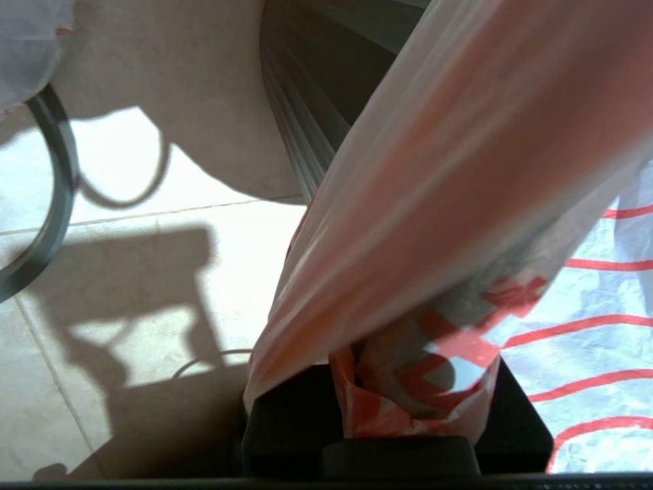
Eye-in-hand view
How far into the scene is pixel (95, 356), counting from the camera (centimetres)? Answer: The z-distance from the camera to pixel (95, 356) is 41.5 cm.
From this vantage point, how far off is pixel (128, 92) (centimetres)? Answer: The photo places pixel (128, 92) at a depth of 30.0 cm.
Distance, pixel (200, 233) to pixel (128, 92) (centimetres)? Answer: The real-world distance between pixel (200, 233) and pixel (128, 92) is approximately 12.5 cm.
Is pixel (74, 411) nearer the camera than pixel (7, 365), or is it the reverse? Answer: Of pixel (7, 365) and pixel (74, 411), the one nearer the lens is pixel (7, 365).
